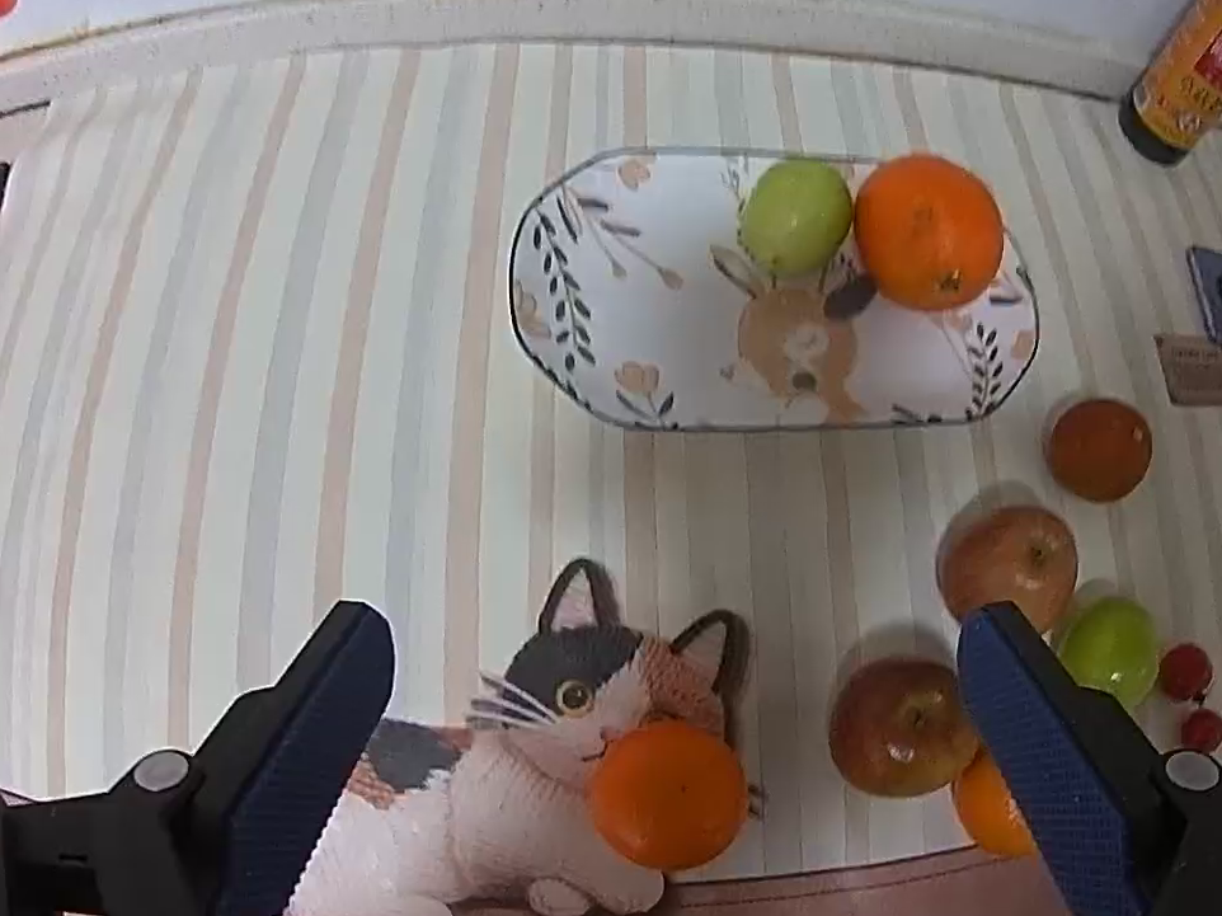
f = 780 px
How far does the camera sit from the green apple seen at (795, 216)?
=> 36.1 cm.
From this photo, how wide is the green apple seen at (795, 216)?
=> 5.0 cm.
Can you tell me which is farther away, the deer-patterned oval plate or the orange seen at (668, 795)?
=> The deer-patterned oval plate.
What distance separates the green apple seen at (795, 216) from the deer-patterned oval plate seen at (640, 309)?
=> 8.9 cm.
